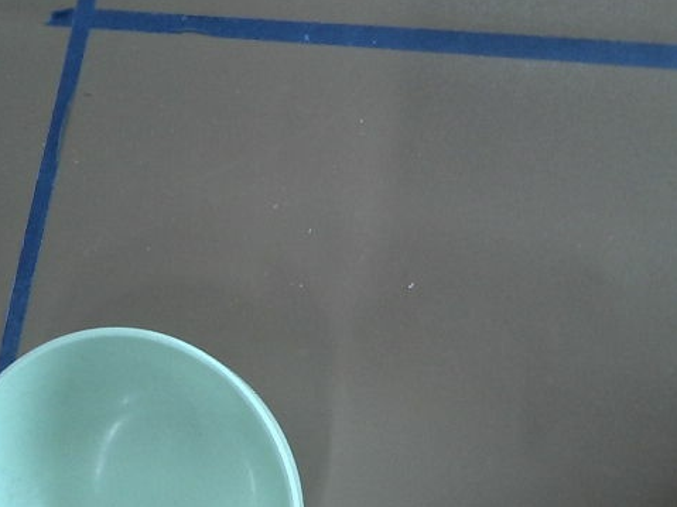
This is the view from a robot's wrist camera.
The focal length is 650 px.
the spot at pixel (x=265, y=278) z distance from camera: 27.6 cm
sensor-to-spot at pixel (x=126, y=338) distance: 22.5 cm
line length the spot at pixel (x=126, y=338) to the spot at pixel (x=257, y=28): 15.2 cm
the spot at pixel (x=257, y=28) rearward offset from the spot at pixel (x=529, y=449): 5.1 cm
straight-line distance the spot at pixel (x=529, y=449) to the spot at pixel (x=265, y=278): 12.5 cm
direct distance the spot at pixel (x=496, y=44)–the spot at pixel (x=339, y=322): 13.1 cm
